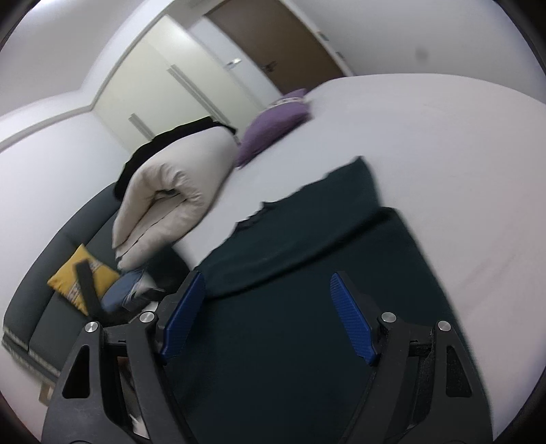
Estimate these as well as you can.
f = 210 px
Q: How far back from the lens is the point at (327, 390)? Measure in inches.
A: 5.5 inches
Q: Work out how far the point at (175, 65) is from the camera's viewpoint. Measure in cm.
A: 184.4 centimeters
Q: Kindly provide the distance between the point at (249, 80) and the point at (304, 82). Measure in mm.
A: 721 millimeters
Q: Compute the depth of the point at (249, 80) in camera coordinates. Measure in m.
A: 2.279 meters
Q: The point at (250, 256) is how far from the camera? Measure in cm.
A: 37.4 centimeters
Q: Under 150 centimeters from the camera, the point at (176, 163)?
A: yep
